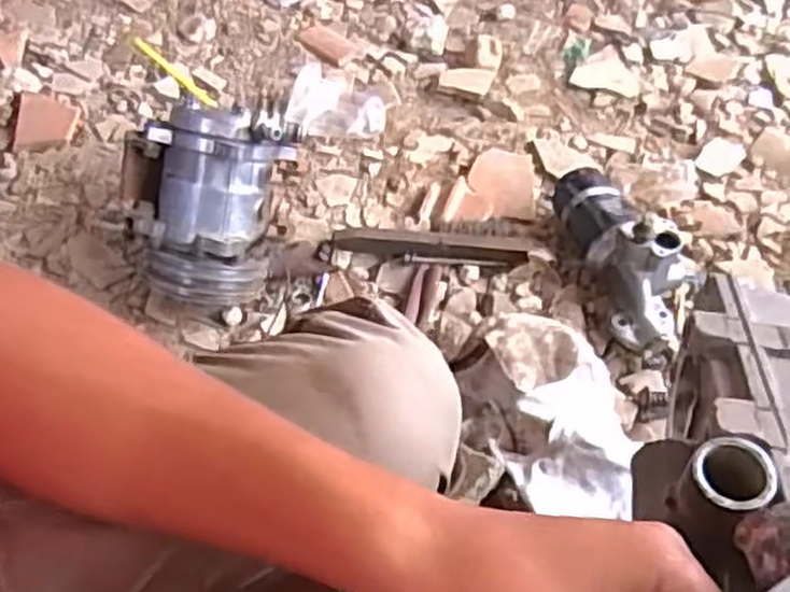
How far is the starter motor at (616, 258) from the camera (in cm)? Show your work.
Edges: (583, 166), (671, 346)
Actual size ≈ 23.6 cm
Size in pixels = √((671 - 583)² + (346 - 166)²) = 200 px
Focal length ≈ 840 px
Depth = focal length · actual size / size in pixels = 840 · 23.6 / 200 = 99.1 cm
